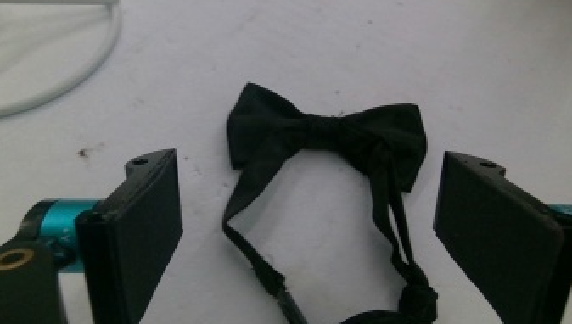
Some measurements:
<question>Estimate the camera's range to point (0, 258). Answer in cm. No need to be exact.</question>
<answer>About 6 cm</answer>
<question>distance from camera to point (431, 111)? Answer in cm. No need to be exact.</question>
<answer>About 21 cm</answer>
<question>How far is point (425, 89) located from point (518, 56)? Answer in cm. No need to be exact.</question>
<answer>About 8 cm</answer>
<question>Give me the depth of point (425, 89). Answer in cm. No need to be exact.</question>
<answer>About 22 cm</answer>
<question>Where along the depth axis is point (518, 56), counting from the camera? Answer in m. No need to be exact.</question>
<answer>About 0.24 m</answer>
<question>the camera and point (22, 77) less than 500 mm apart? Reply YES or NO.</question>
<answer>YES</answer>
